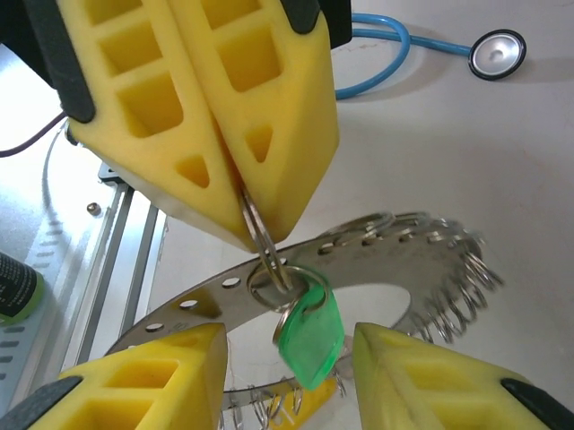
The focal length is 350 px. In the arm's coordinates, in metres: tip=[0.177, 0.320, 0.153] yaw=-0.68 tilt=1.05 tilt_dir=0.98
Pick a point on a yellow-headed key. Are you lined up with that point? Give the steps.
Yellow-headed key: at (309, 408)
Spot straight below the gripper: (323, 396)
Error right in the image: about -0.008 m
Error up in the image: about -0.006 m
Image right, in the arm's axes = (cos(yaw), sin(yaw)) = (cos(-0.68), sin(-0.68)) = (0.778, -0.629)
Image up, in the arm's axes = (-sin(yaw), cos(yaw)) = (0.629, 0.778)
Move = error right * image right + error up * image up = -0.008 * (0.778, -0.629) + (-0.006) * (0.629, 0.778) = (-0.010, 0.000) m
Target = tip + move = (0.177, 0.320) + (-0.010, 0.000) = (0.167, 0.320) m
Distance to move = sqrt((-0.010)^2 + 0.000^2) = 0.010 m
Lined up (within 0.02 m)? 0.010 < 0.02, so yes
